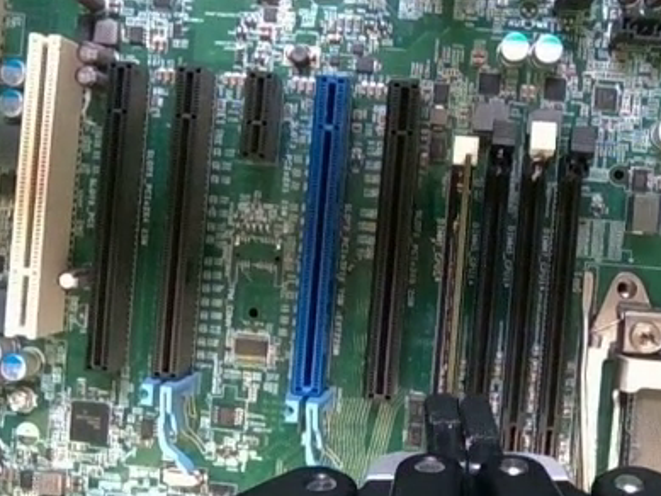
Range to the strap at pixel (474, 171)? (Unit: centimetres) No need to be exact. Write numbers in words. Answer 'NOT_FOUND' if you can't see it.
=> NOT_FOUND
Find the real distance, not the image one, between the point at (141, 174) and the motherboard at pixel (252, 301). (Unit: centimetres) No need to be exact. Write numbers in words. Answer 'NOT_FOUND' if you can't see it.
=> five centimetres
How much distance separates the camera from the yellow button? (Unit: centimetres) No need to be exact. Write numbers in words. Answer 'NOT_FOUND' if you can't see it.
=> NOT_FOUND
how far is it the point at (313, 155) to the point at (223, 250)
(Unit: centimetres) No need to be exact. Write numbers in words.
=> four centimetres
